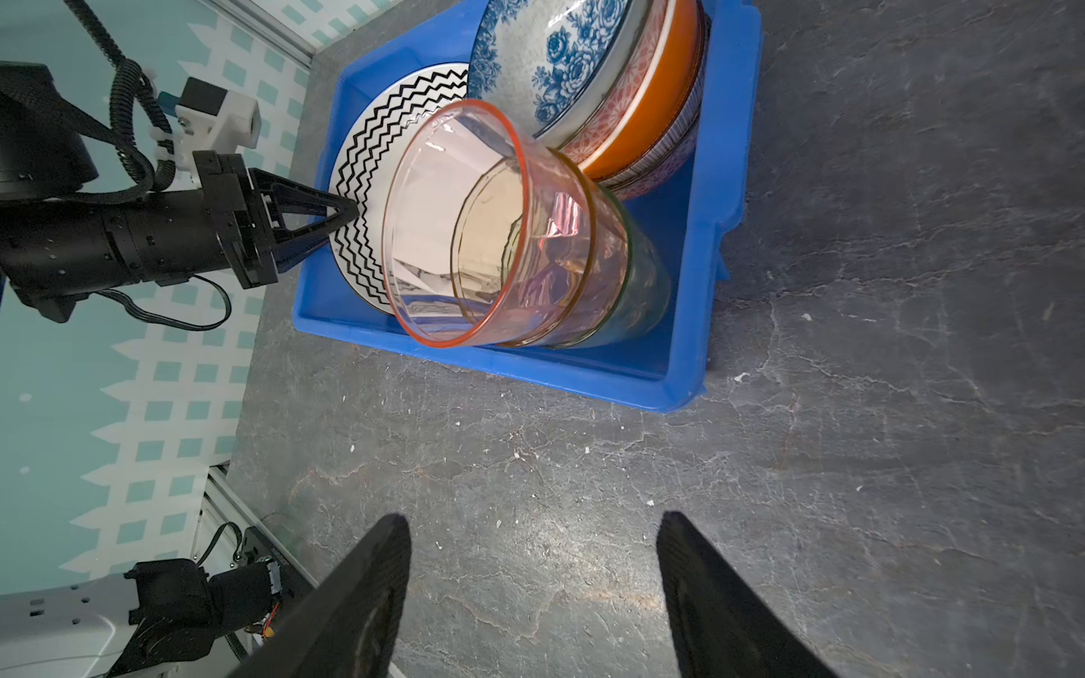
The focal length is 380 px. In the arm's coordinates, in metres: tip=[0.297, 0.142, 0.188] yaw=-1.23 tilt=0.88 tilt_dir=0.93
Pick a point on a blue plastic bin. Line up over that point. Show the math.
Blue plastic bin: at (612, 377)
Spot straight below the gripper: (689, 466)
Error right in the picture ~ -0.008 m
Error up in the picture ~ 0.044 m
Picture right, in the arm's axes = (cos(yaw), sin(yaw)) = (cos(-1.23), sin(-1.23)) = (0.334, -0.942)
Picture up, in the arm's axes = (-sin(yaw), cos(yaw)) = (0.942, 0.334)
Move = error right * picture right + error up * picture up = -0.008 * (0.334, -0.942) + 0.044 * (0.942, 0.334) = (0.039, 0.022) m
New position = tip + move = (0.297, 0.142) + (0.039, 0.022) = (0.336, 0.164) m
Distance to move = sqrt(0.039**2 + 0.022**2) = 0.045 m
Lined up before moving (within 0.02 m)? 0.045 >= 0.02, so no
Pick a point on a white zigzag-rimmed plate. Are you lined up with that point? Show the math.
White zigzag-rimmed plate: at (386, 125)
Spot straight below the gripper: (689, 466)
Error right in the picture ~ -0.218 m
Error up in the picture ~ 0.274 m
Picture right, in the arm's axes = (cos(yaw), sin(yaw)) = (cos(-1.23), sin(-1.23)) = (0.334, -0.942)
Picture up, in the arm's axes = (-sin(yaw), cos(yaw)) = (0.942, 0.334)
Move = error right * picture right + error up * picture up = -0.218 * (0.334, -0.942) + 0.274 * (0.942, 0.334) = (0.185, 0.297) m
New position = tip + move = (0.297, 0.142) + (0.185, 0.297) = (0.482, 0.439) m
Distance to move = sqrt(0.185**2 + 0.297**2) = 0.350 m
Lined up (within 0.02 m)? 0.350 >= 0.02, so no
